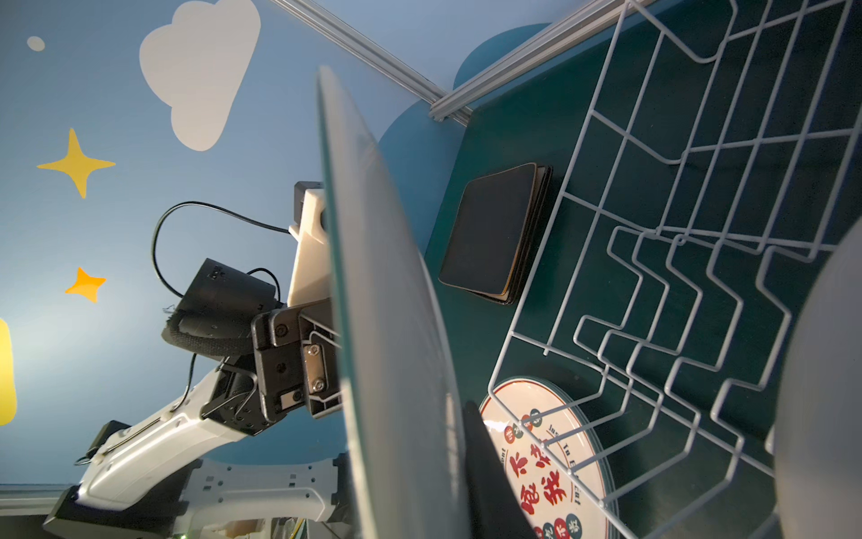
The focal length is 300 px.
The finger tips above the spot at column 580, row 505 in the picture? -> Yes.
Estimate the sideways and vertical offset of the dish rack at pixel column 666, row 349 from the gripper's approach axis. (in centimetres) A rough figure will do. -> It's 21 cm right and 11 cm down.
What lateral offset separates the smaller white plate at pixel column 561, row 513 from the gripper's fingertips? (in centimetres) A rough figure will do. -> 14 cm right, more or less.
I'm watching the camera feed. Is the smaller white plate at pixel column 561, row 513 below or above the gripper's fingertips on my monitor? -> In the photo, the smaller white plate at pixel column 561, row 513 is below the gripper's fingertips.
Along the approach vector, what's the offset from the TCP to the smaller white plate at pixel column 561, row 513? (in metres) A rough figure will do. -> 0.10 m forward.
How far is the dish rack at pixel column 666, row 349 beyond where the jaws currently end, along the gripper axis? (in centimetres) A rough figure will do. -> The dish rack at pixel column 666, row 349: 14 cm.
